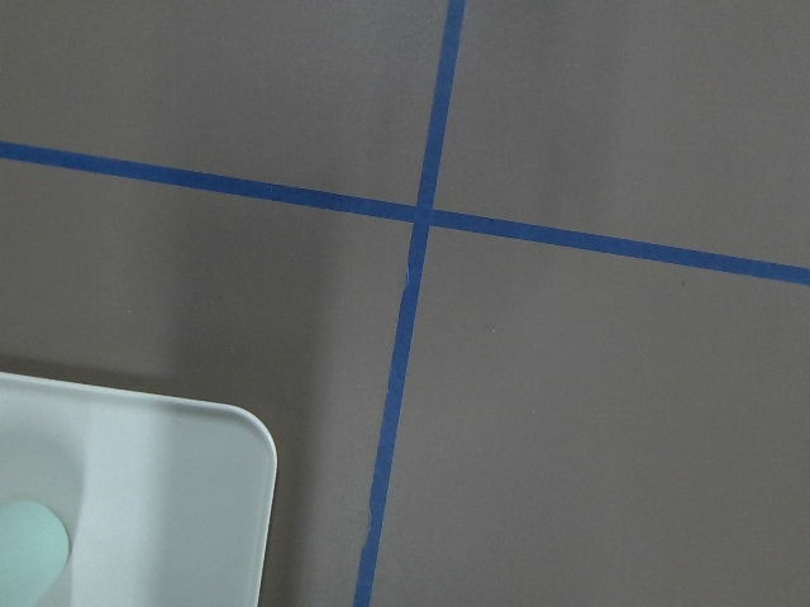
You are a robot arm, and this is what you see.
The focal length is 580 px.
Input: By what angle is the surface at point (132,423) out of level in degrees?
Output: 1
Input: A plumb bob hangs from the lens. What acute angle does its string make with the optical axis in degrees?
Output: 2
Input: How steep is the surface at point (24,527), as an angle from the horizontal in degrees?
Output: 14
